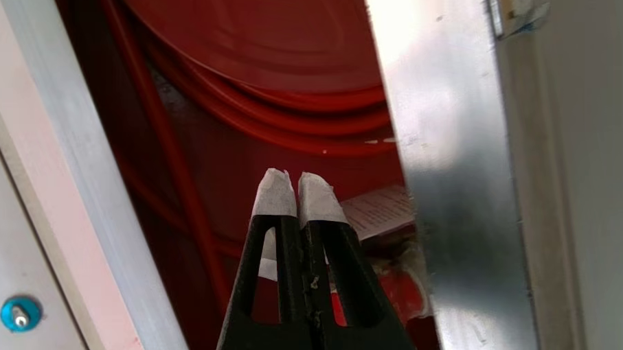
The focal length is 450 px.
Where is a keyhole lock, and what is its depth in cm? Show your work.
Pixel: (21, 308)
Edges: (0, 313), (41, 313)
Span in pixels = 41 − 0 = 41 px
Real span ≈ 5.1 cm
Distance from the camera = focal length × real span / span in pixels = 450 × 5.1 / 41 = 56.0 cm
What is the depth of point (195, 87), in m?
0.453
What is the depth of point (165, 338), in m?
0.394
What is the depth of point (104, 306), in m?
0.568
